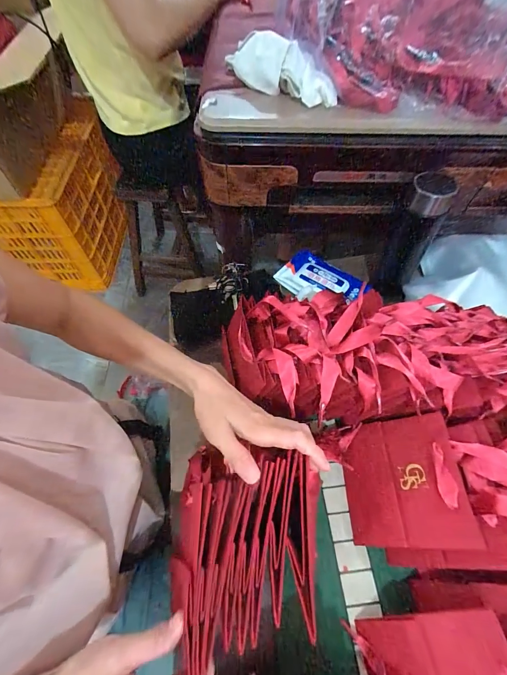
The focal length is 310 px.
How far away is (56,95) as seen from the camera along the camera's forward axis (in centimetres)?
92.1

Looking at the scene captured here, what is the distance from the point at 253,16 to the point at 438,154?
512mm

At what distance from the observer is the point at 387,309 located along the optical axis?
0.392 meters

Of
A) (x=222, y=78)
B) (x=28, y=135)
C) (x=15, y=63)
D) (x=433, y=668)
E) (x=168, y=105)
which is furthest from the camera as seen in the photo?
(x=28, y=135)

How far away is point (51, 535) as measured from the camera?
0.260 m

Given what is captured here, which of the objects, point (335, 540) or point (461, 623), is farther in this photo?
point (335, 540)

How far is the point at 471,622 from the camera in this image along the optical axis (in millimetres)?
302

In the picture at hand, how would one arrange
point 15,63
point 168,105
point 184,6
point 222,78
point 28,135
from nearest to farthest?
point 222,78 → point 184,6 → point 168,105 → point 15,63 → point 28,135

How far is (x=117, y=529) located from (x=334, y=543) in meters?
0.261

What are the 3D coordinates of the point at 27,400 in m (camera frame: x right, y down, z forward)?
(-0.177, 0.049, 0.240)

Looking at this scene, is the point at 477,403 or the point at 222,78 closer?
the point at 477,403

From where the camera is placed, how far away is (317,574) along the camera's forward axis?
367 mm

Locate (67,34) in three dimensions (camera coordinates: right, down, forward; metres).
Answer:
(-0.428, -0.698, 0.705)

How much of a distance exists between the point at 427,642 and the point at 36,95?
4.829 feet

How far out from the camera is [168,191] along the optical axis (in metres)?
0.948

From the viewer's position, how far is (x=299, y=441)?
0.310 meters

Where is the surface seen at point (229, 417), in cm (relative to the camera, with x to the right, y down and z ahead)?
(-2.5, 8.3, 31.6)

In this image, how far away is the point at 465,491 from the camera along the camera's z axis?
331mm

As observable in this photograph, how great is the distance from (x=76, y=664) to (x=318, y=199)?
0.587 metres

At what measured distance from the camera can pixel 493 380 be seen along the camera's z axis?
14.35 inches

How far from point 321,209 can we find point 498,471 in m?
0.413

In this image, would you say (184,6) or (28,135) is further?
(28,135)

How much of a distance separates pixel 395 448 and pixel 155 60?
88.5 cm
